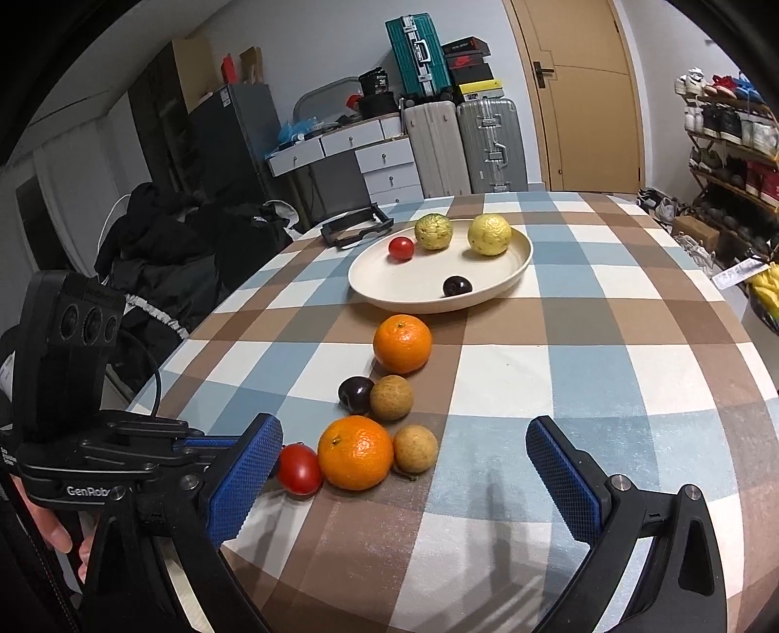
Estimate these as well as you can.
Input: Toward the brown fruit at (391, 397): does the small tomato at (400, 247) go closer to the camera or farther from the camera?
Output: Closer
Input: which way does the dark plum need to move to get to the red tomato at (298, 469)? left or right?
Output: Left
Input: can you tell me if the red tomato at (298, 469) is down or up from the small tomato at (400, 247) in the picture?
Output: Down
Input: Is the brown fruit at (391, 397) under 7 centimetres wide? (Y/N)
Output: Y
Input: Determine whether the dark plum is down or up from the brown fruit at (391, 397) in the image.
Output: Up
